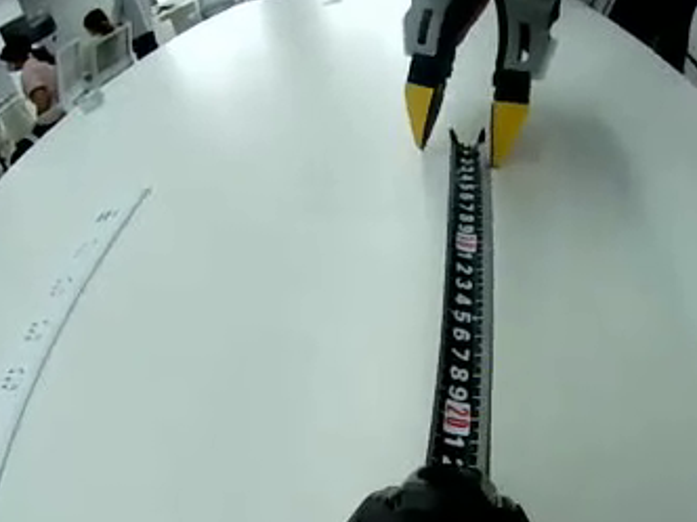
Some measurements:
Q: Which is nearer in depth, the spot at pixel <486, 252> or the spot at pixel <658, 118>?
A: The spot at pixel <486, 252>.
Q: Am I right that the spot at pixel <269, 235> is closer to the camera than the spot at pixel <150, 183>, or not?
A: Yes.
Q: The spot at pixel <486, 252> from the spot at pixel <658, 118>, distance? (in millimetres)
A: 279 millimetres.
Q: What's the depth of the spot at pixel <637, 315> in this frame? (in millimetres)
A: 183 millimetres.
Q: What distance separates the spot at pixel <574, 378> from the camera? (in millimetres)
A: 167 millimetres.
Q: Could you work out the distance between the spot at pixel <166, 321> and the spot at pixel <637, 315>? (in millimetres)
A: 255 millimetres.
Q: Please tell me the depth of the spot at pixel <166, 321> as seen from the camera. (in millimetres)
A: 248 millimetres.
